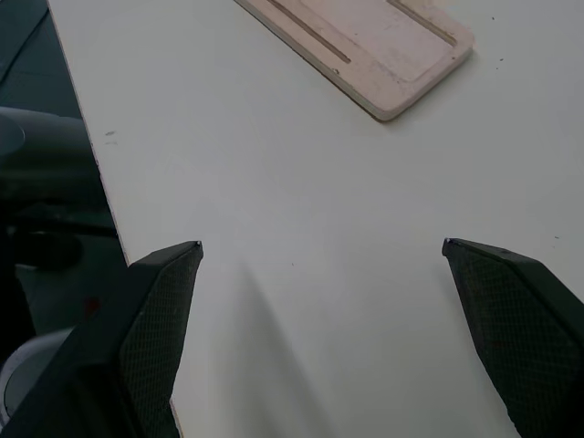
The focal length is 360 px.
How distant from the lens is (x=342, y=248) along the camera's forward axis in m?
0.141

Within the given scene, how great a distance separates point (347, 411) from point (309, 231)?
66mm

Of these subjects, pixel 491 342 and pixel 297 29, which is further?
pixel 297 29

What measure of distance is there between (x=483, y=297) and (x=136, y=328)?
7.5 centimetres

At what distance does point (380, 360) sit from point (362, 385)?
1.0 cm

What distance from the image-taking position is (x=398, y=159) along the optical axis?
0.506ft

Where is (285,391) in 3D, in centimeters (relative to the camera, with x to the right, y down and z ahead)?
(-0.1, 6.0, 12.6)

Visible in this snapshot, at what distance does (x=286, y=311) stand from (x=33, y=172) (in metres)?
0.346

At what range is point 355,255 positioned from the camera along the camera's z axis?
0.139 m

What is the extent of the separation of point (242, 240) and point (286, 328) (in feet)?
0.130

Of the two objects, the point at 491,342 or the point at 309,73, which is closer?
the point at 491,342

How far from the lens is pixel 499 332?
0.076 m

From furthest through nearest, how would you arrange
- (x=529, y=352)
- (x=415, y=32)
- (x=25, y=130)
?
(x=25, y=130) > (x=415, y=32) > (x=529, y=352)

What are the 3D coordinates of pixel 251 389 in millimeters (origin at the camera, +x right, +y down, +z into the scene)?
(-13, 61, 127)

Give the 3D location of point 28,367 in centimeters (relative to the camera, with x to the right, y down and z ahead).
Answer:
(-18.5, 10.6, 25.4)

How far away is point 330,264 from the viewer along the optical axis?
139 mm

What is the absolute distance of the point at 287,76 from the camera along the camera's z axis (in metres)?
0.178

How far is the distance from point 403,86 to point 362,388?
127 mm

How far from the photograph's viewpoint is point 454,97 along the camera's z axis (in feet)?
0.528

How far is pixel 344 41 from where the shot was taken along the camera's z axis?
0.174 m

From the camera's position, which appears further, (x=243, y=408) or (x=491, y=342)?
(x=243, y=408)

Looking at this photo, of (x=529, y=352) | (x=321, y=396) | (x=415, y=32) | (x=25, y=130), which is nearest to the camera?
(x=529, y=352)

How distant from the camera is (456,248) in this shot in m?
0.099
